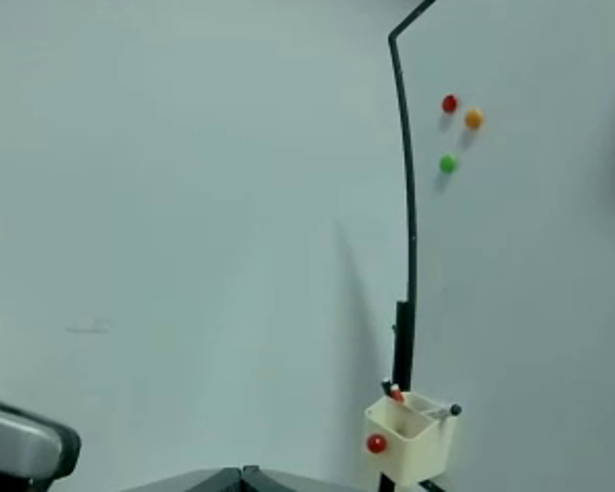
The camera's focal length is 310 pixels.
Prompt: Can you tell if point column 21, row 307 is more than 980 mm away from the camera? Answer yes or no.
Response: no

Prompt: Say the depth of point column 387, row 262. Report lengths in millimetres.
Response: 1079 mm

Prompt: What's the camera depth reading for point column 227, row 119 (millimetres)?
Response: 909 mm

